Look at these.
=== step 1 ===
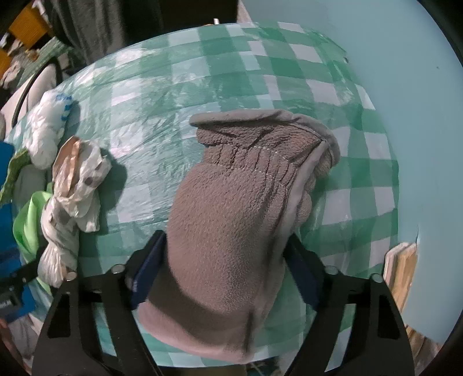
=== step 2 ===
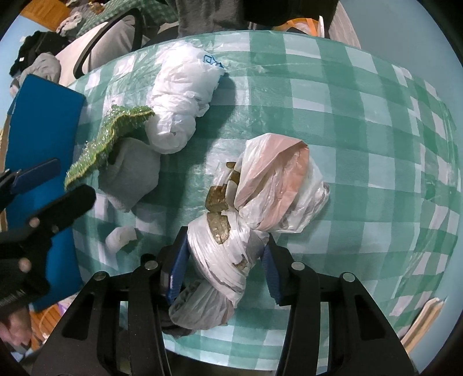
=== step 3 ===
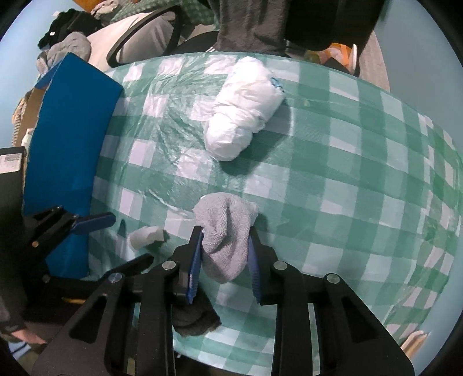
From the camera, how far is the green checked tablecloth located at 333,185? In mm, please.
It's 138 mm away.

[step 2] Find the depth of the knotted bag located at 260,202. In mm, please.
94 mm or so.

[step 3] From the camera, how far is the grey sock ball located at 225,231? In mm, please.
About 115 mm.

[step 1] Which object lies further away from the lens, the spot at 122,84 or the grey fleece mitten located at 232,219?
I think the spot at 122,84.

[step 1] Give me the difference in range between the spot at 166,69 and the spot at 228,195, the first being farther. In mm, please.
The spot at 166,69 sits 56 mm further back.

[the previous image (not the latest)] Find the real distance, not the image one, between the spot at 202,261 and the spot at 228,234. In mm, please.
Approximately 22 mm.

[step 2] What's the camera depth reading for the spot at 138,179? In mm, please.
Depth: 128 mm.

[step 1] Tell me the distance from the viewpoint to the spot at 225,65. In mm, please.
I'd estimate 146 mm.

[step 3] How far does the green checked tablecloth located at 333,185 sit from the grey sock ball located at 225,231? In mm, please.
About 104 mm apart.

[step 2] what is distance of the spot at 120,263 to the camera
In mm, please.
167 mm or so.

